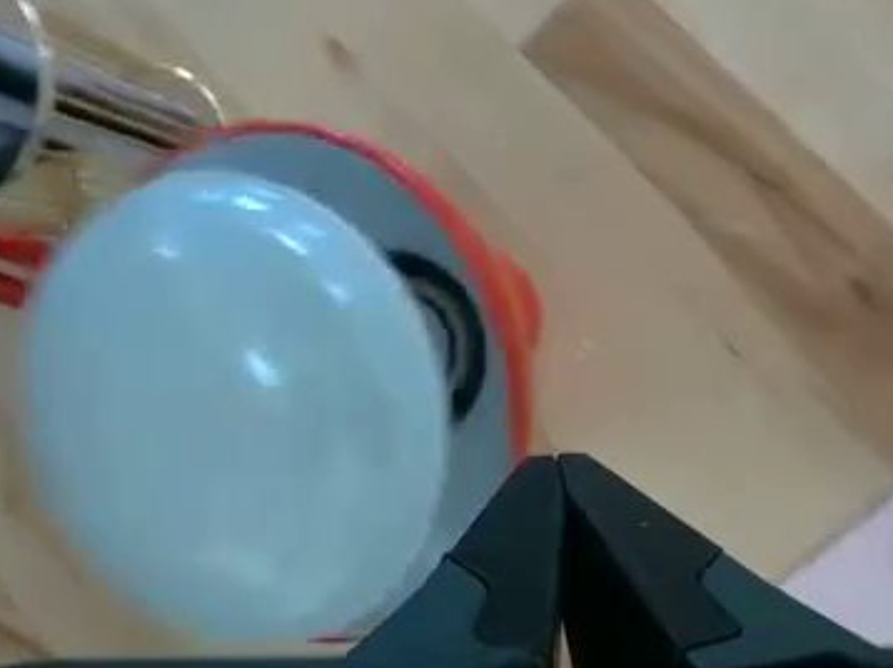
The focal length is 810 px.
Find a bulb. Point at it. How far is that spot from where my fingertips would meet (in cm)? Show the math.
Where the fingertips would meet: pixel (584, 496), depth ≈ 10.9 cm
Bulb: pixel (238, 385), depth ≈ 14.3 cm
Forward = object depth - fingertip depth = 14.3 - 10.9 = 3.4 cm
Right of the fingertips ≈ -5.8 cm
Down from the fingertips ≈ -1.4 cm
Distance = sqrt(forward^2 + right^2 + down^2) = sqrt(3.4^2 + (-5.8)^2 + (-1.4)^2) = 6.9 cm
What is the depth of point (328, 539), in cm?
14.5
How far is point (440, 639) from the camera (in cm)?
6.1
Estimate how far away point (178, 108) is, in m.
0.314
